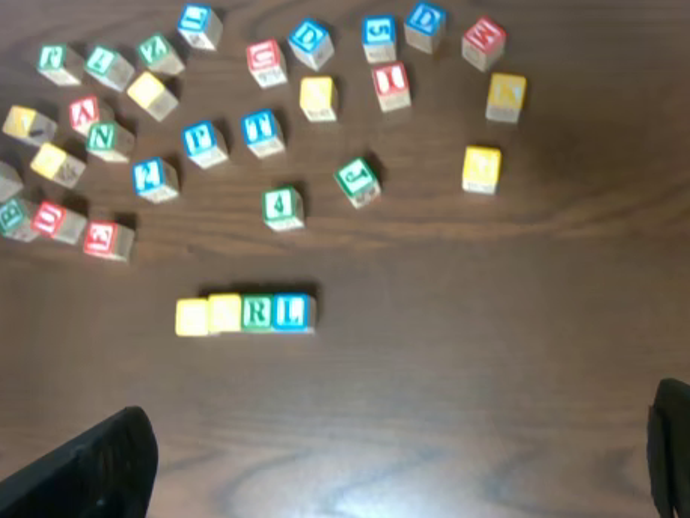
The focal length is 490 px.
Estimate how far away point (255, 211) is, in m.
0.481
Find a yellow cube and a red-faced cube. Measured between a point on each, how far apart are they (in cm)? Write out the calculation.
Yellow cube: at (484, 158), depth ~ 43.0 cm
Red-faced cube: at (484, 41), depth ~ 45.5 cm
Gap in the image plane ~ 11.5 cm
Depth gap = 45.5 - 43.0 = 2.5 cm
Distance = sqrt(gap in the image plane**2 + depth gap**2) = sqrt(11.5**2 + 2.5**2) = 11.8 cm
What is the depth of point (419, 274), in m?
0.448
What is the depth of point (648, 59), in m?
0.464
